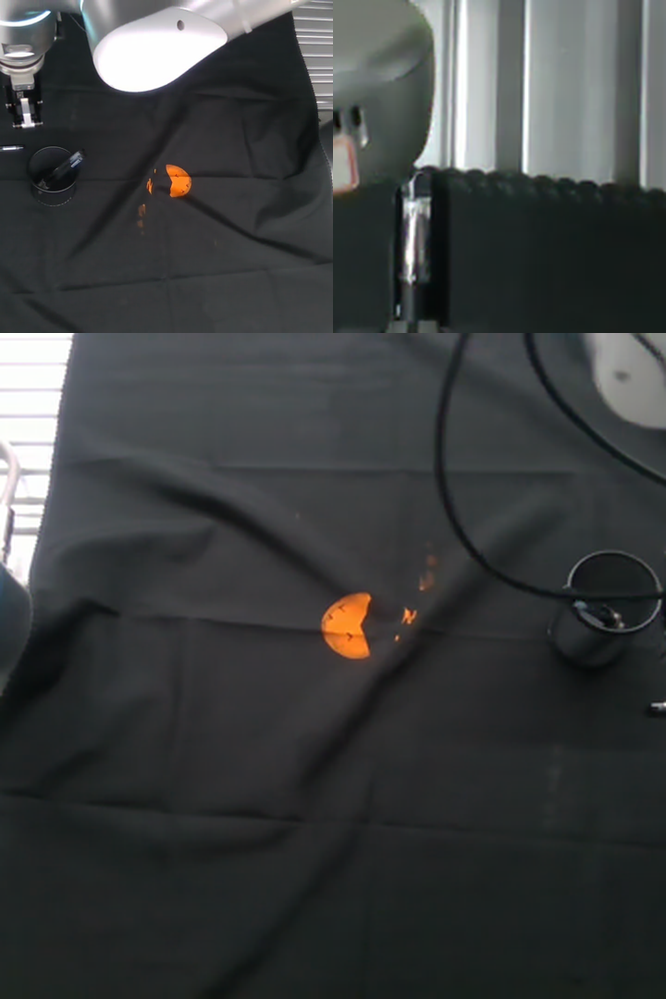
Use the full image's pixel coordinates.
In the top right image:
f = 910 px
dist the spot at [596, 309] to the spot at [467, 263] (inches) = 1.8
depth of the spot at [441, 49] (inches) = 12.1
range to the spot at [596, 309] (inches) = 12.3
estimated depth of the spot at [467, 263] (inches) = 12.2
